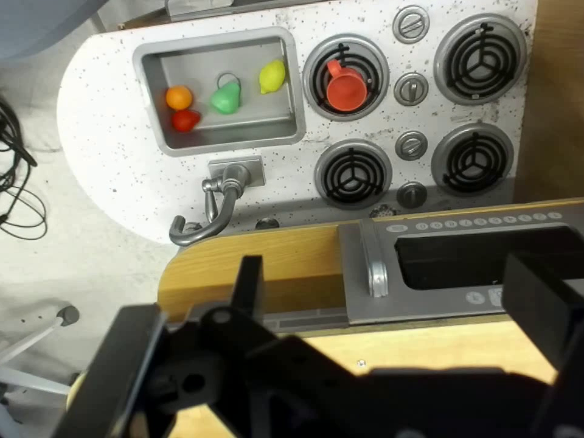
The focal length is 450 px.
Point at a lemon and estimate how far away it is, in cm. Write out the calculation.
Pixel: (272, 75)
Edge pixels: (270, 62), (274, 91)
Size in pixels = √((274 − 270)² + (91 − 62)²) = 29 px
Physical size ≈ 4.6 cm
Depth = focal length × physical size / size in pixels = 450 × 4.6 / 29 = 71.4 cm
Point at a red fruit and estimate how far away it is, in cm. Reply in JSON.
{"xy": [184, 120], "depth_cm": 74.0}
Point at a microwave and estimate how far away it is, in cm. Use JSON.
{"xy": [457, 262], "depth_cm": 45.5}
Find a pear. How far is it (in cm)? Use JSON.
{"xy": [225, 98], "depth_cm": 72.2}
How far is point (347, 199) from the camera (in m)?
0.775
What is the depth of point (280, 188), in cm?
77.2
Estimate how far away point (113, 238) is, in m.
1.500
